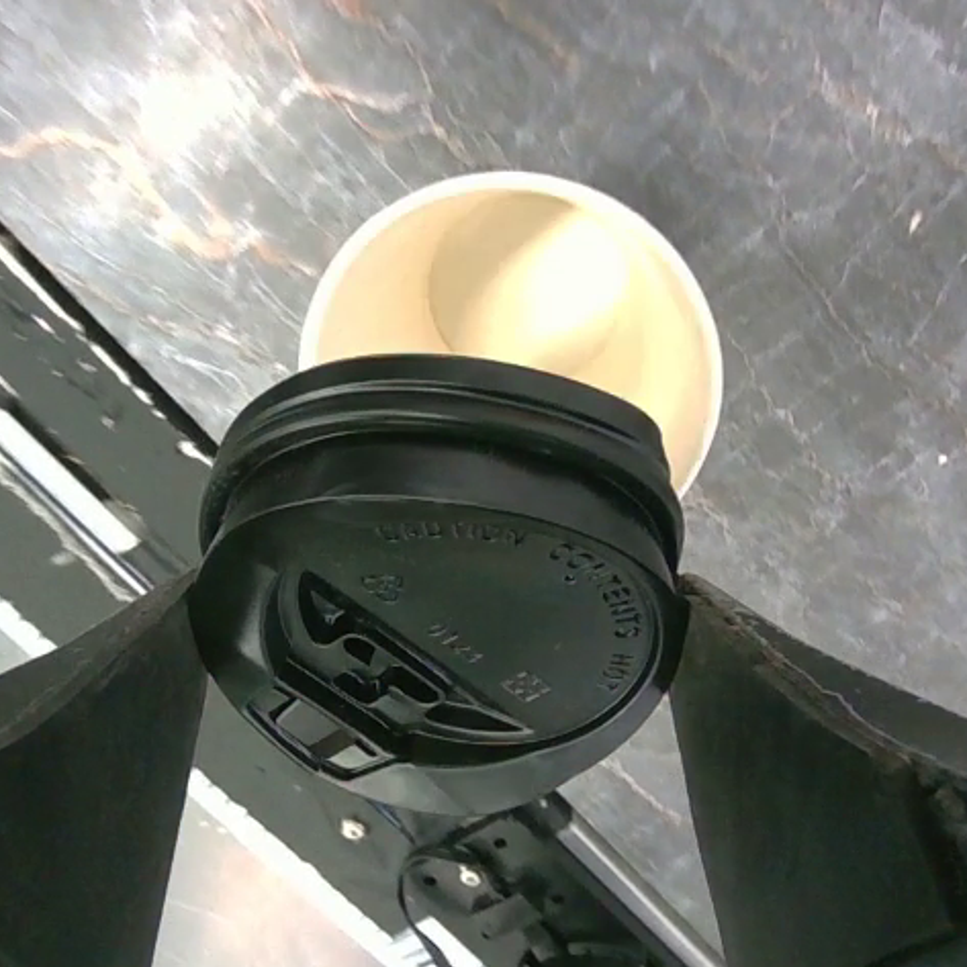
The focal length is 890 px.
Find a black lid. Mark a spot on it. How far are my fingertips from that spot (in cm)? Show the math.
Where the fingertips would meet: at (435, 593), depth ≈ 15.0 cm
Black lid: at (440, 608), depth ≈ 12.8 cm
Ahead = object depth - fingertip depth = 12.8 - 15.0 = -2.2 cm
Right of the fingertips ≈ 0.1 cm
Down from the fingertips ≈ 0.0 cm
Total distance = √(ahead² + right² + down²) = √((-2.2)² + 0.1² + 0.0²) = 2.2 cm
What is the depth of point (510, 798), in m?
0.16
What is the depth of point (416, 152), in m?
0.27
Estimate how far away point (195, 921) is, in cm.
42.8
